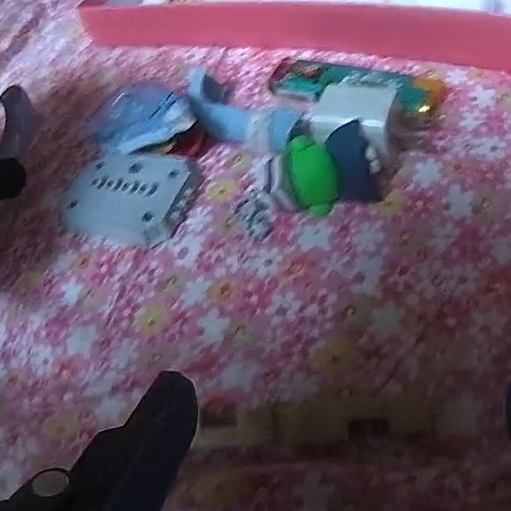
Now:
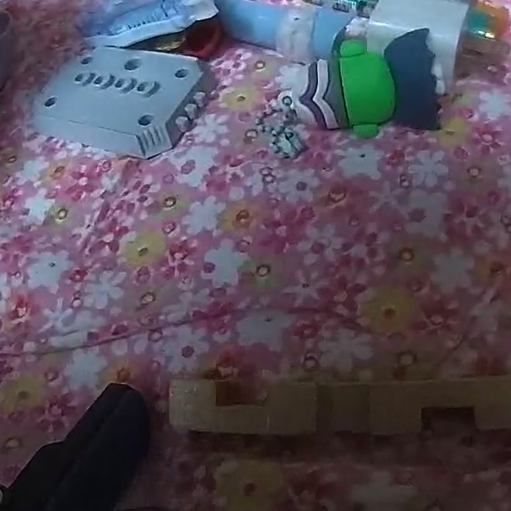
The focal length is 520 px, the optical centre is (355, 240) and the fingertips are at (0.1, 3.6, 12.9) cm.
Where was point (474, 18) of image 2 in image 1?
[410, 96]
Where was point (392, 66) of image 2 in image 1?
[333, 154]
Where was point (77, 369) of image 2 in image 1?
[104, 410]
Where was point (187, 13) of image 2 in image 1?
[170, 126]
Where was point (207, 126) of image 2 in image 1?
[196, 218]
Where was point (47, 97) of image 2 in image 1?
[71, 199]
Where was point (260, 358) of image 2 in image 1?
[238, 397]
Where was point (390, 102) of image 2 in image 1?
[334, 185]
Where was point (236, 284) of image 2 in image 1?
[220, 343]
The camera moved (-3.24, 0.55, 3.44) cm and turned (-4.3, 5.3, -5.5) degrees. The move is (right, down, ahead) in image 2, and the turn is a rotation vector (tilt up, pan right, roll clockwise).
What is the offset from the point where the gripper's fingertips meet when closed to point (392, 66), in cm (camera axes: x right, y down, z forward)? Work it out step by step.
Same point in image 1: (333, 154)
Lens distortion: small
Corrected for the turn = (333, 154) rotated by (4.3, -5.3, 5.5) degrees = (294, 108)
Shift in x = 294 - 392 = -98 px
Pixels from centre = 294 - 355 = -61 px
Depth = (focal length * move right - pixels from centre * move ahead) / shift = (520 * (-3.24) - (-61) * 3.44) / (-98) = (-1684.8 - (-209.84)) / (-98) = -1474.96 / (-98) = 15.1 cm
Right of the camera ≈ 1.1 cm
Down from the camera ≈ -5.2 cm
From the fingertips = (right, down, depth) - fingertips = (1.1, -5.2, 15.1) - (0.1, 3.6, 12.9) = (1.0, -8.8, 2.2) cm
Would the fingertips close on that exact spot? no
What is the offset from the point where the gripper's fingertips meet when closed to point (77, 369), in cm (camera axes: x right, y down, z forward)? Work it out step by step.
Same point in image 1: (104, 410)
Lens distortion: too large to triangulate
Estimated depth ≈ 11.4 cm
Right of the camera ≈ -6.9 cm
Down from the camera ≈ 3.2 cm
From the fingertips = (right, down, depth) - fingertips = (-6.9, 3.2, 11.4) - (0.1, 3.6, 12.9) = (-7.0, -0.4, -1.5) cm
Would the fingertips close on that exact spot? no
